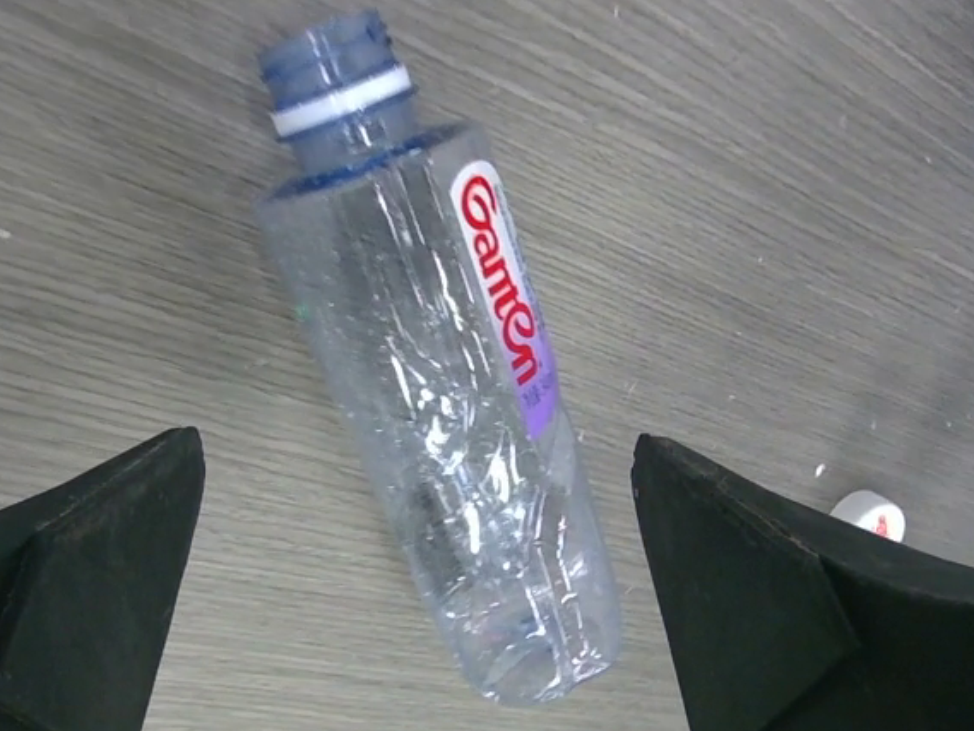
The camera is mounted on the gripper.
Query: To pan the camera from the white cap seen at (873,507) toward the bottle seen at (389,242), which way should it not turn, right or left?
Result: right
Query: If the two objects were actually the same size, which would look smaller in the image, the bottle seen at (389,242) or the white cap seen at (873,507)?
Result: the white cap
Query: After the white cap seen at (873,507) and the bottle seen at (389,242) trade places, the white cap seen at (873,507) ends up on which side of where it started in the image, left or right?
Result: left
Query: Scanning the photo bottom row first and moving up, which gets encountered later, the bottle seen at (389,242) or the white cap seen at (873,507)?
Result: the bottle
